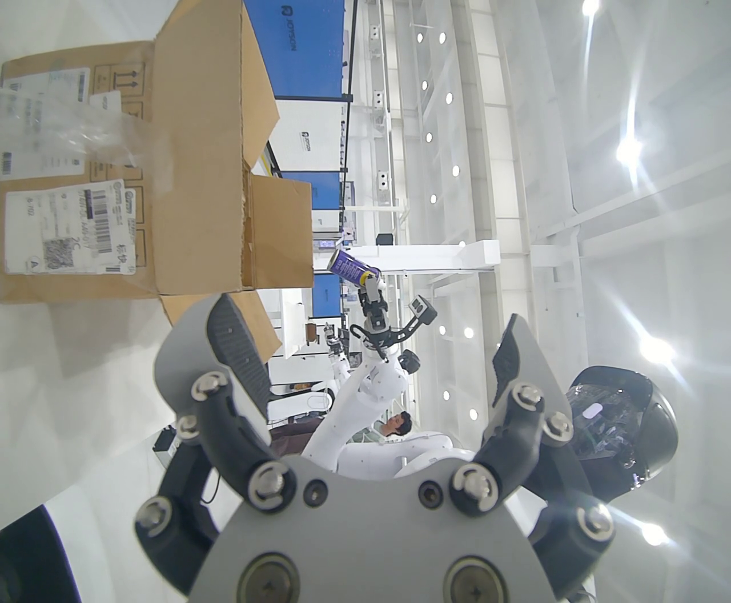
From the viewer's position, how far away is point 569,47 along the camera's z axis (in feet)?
12.415

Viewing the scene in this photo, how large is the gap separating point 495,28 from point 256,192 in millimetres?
7295

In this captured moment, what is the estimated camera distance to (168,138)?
207 millimetres

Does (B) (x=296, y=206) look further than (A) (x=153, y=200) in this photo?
Yes

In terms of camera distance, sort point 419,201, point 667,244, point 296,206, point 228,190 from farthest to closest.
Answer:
point 419,201 > point 667,244 > point 296,206 > point 228,190

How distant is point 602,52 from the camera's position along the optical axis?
11.066 feet

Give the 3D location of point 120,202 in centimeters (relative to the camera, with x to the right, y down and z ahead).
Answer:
(-22.0, -8.5, 22.4)

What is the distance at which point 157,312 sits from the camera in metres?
0.474

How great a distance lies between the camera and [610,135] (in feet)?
11.744

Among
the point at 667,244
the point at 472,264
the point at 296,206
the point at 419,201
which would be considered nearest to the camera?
the point at 296,206

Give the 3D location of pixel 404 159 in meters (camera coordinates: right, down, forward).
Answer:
(0.744, -3.450, 6.601)

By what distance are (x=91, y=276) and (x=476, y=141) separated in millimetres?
6391

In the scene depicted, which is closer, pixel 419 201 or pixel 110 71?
pixel 110 71

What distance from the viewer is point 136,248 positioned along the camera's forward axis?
0.747 feet

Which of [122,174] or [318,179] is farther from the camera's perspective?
[318,179]

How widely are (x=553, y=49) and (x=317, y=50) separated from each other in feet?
14.221

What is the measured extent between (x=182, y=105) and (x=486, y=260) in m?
5.557

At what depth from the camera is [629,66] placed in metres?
3.105

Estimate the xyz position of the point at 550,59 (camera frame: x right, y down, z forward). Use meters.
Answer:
(2.888, -3.965, 4.127)

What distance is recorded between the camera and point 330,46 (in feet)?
7.065

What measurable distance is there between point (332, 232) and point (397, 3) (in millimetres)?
5904

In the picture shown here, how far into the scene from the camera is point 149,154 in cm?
21.3

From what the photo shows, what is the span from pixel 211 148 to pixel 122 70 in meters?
0.130
